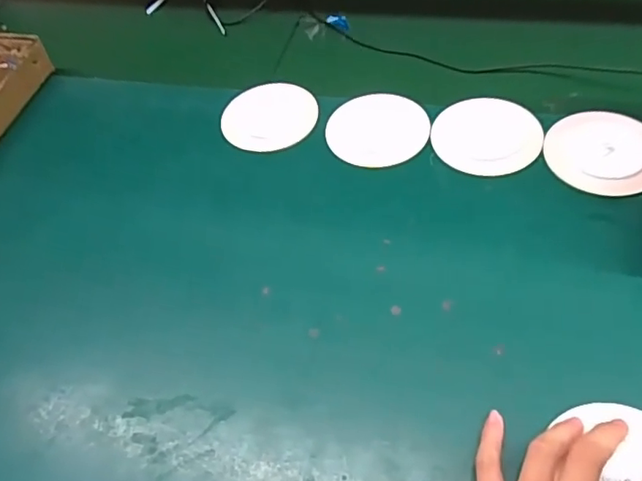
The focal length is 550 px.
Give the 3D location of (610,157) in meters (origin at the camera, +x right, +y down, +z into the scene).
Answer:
(0.258, -0.074, 0.494)

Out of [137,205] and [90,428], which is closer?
[90,428]

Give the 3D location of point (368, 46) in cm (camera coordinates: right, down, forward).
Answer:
(5.7, -23.6, 67.2)

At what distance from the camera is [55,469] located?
40.2cm

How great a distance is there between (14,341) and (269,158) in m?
0.281

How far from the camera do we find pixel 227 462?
1.273 feet

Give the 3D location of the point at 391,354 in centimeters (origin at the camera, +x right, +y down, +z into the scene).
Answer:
(5.4, 8.7, 42.0)

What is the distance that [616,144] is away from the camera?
499 millimetres

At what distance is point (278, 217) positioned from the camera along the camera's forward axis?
510 millimetres

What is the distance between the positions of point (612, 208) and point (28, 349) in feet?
1.662

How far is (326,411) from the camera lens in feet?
1.323

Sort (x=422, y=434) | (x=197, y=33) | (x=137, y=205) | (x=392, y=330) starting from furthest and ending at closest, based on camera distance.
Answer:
(x=197, y=33) → (x=137, y=205) → (x=392, y=330) → (x=422, y=434)

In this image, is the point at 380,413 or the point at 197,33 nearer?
the point at 380,413

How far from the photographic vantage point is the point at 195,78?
657 mm

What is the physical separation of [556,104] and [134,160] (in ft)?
1.419

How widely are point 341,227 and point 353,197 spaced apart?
0.036m

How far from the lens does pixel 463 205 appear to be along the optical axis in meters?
0.492

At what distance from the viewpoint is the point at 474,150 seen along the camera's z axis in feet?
1.723

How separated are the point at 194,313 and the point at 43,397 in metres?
0.133

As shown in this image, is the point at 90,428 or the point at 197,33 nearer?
the point at 90,428

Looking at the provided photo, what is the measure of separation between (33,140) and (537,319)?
21.77 inches

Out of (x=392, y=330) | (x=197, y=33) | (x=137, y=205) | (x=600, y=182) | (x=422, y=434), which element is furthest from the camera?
(x=197, y=33)

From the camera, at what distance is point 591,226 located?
18.23 inches
